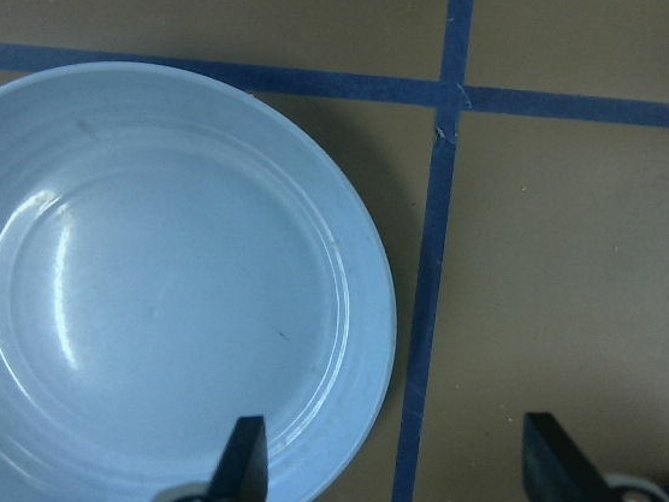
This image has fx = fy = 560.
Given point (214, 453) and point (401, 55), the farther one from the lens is point (214, 453).
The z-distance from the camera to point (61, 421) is 24.8 cm.
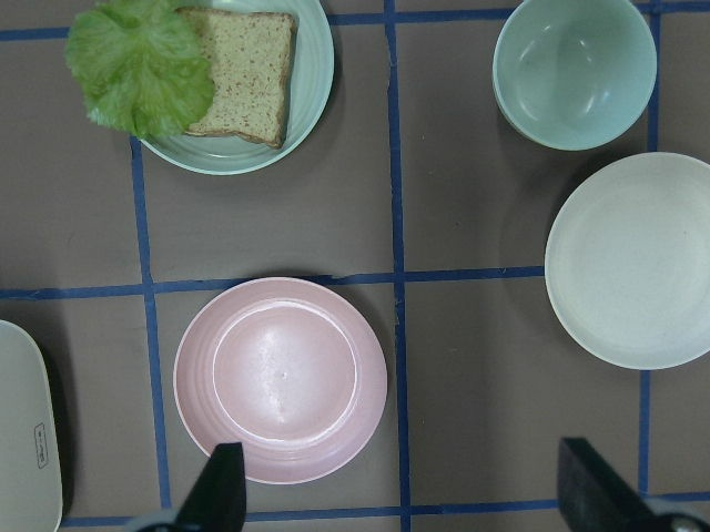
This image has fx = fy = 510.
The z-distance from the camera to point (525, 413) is 51.5 cm.
